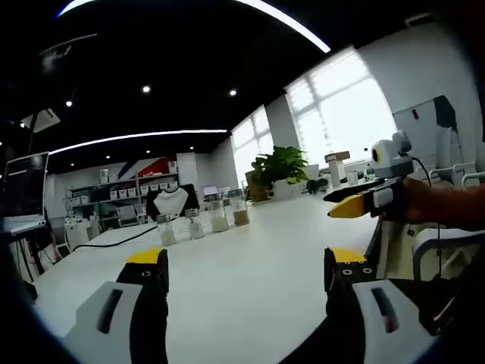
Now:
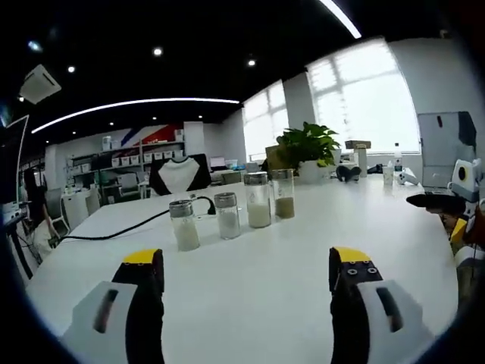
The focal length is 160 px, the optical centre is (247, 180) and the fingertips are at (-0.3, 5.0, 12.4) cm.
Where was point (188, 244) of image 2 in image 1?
[168, 242]
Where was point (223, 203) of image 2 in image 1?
[191, 213]
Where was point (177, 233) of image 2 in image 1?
[161, 236]
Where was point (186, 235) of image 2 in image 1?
[167, 237]
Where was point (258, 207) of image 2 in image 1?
[218, 218]
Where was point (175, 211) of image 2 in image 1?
[160, 220]
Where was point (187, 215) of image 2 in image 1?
[167, 222]
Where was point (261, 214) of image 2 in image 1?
[219, 222]
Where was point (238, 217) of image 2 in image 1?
[201, 224]
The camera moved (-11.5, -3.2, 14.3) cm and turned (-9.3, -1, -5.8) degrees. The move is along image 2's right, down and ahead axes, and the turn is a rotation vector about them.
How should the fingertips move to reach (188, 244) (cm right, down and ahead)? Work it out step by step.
Match in image 1: (168, 242)
Lens distortion: too large to triangulate
Estimated depth ≈ 25.9 cm
Right of the camera ≈ -10.8 cm
Down from the camera ≈ 11.5 cm
From the fingertips = (right, down, depth) - fingertips = (-10.8, 11.5, 25.9) - (-0.3, 5.0, 12.4) = (-10.5, 6.5, 13.5) cm
Would closing now pinch that exact spot? no
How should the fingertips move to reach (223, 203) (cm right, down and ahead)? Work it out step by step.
Match in image 1: (191, 213)
Lens distortion: too large to triangulate
Estimated depth ≈ 29.7 cm
Right of the camera = (x - centre x) * depth / focal length = (223 - 247) * 29.7 / 160 = -4.5 cm
Down from the camera = (y - centre y) * depth / focal length = (203 - 180) * 29.7 / 160 = 4.3 cm
From the fingertips = (right, down, depth) - fingertips = (-4.5, 4.3, 29.7) - (-0.3, 5.0, 12.4) = (-4.2, -0.7, 17.3) cm
Would closing now pinch that exact spot? no
